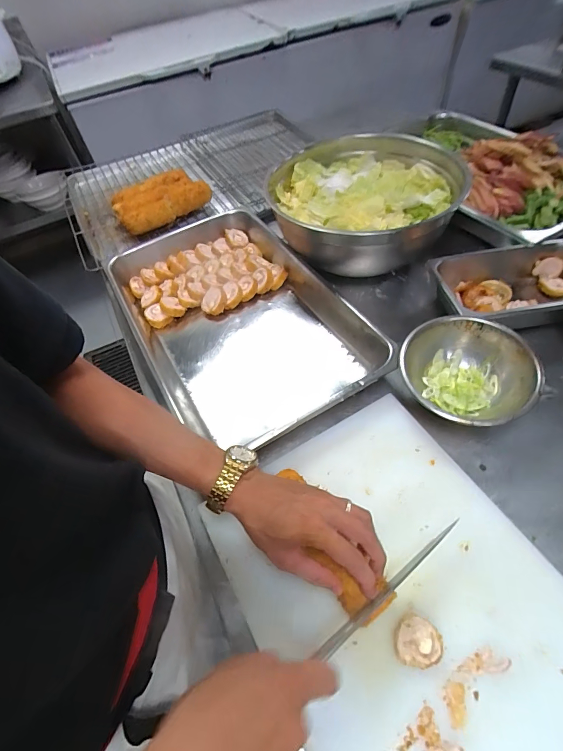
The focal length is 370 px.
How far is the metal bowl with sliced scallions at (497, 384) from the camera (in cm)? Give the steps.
Edges: (400, 371), (543, 371)
Actual size ≈ 20.0 cm
Apparent size = 543 − 400 = 143 px
Distance from the camera = focal length × actual size / apparent size = 370 × 20.0 / 143 = 51.7 cm
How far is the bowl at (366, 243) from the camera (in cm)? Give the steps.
Edges: (264, 189), (470, 189)
Actual size ≈ 39.9 cm
Apparent size = 470 − 264 = 206 px
Distance from the camera = focal length × actual size / apparent size = 370 × 39.9 / 206 = 71.7 cm
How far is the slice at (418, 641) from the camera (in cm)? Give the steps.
Edges: (417, 614), (418, 668)
Actual size ≈ 5.3 cm
Apparent size = √((418 − 417)² + (668 − 614)²) = 54 px
Distance from the camera = focal length × actual size / apparent size = 370 × 5.3 / 54 = 36.3 cm
